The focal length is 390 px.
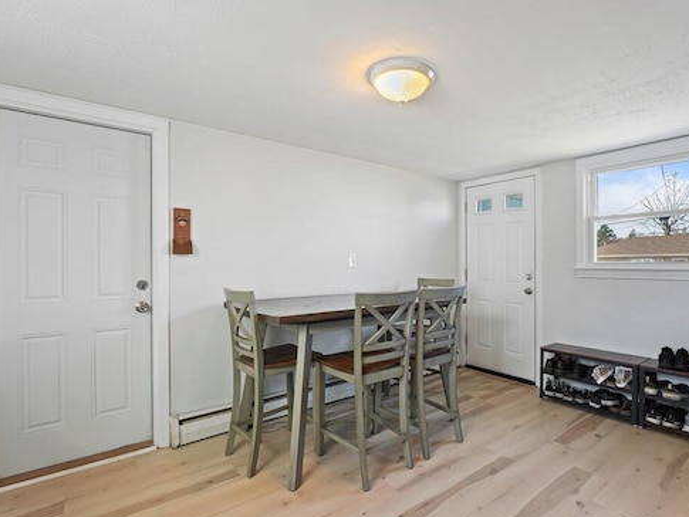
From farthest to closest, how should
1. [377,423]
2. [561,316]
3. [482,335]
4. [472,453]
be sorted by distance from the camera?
[482,335], [561,316], [377,423], [472,453]

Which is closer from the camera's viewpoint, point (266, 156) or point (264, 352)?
point (264, 352)

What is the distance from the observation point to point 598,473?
205 cm

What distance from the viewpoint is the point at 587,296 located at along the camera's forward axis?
10.6 feet

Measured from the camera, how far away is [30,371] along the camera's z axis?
7.75ft

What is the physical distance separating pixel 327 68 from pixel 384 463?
86.9 inches

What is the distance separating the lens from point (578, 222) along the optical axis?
3288 mm

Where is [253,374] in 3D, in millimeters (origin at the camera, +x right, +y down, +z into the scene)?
(-501, 658, 2237)

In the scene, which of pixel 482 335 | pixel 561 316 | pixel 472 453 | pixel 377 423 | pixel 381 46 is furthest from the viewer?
pixel 482 335

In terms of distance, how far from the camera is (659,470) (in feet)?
6.70

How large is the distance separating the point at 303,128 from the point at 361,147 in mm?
591

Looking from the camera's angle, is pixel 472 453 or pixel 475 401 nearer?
pixel 472 453

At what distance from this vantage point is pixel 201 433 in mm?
2716

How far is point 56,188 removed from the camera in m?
2.44

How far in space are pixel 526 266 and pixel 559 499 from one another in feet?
7.55

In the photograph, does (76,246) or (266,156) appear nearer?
(76,246)

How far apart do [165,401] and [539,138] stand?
10.6ft

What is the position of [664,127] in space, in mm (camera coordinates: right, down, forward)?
(2197, -901, 2488)

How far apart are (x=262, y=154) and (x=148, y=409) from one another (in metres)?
1.97

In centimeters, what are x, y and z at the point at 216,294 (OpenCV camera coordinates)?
(-90, 26, 288)

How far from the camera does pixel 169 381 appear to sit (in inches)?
106

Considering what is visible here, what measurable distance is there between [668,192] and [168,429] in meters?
4.02

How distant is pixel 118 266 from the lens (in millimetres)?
2607
